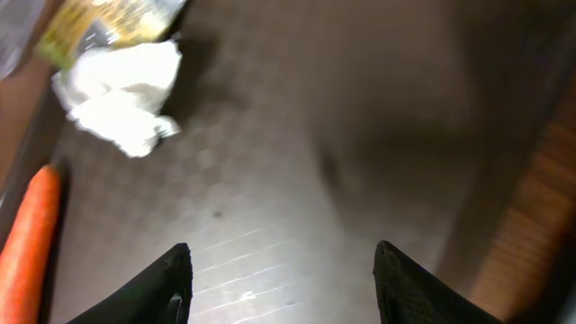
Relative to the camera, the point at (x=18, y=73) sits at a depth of 23.4 centimetres.
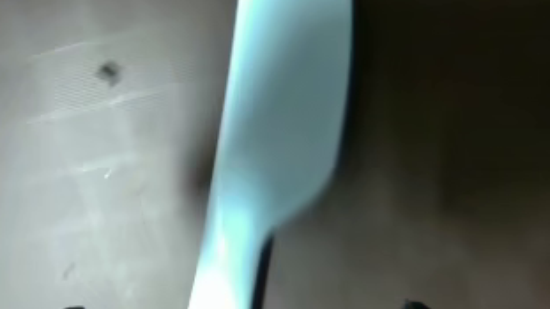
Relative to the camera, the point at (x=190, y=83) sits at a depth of 11.3 centimetres.
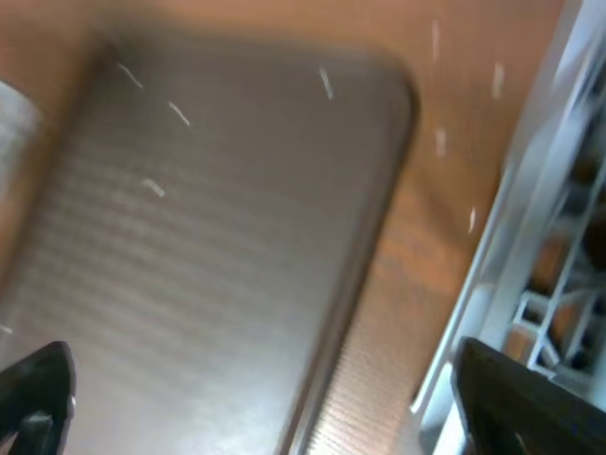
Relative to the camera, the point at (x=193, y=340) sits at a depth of 30.5 centimetres.
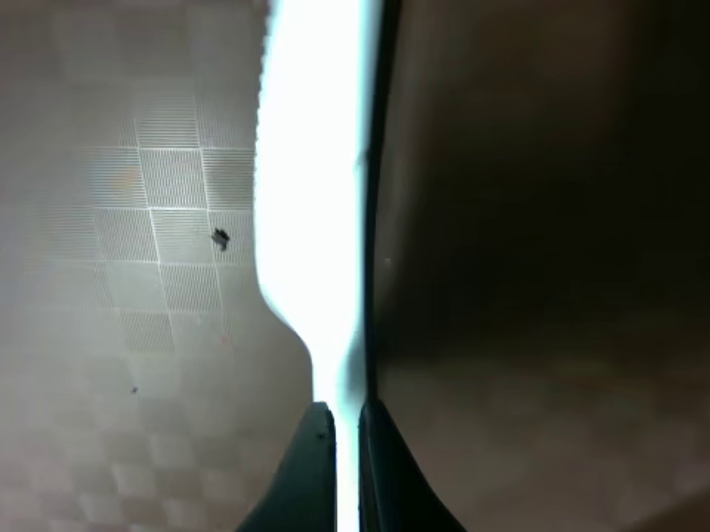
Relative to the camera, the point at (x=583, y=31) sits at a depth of 8.2 centimetres.
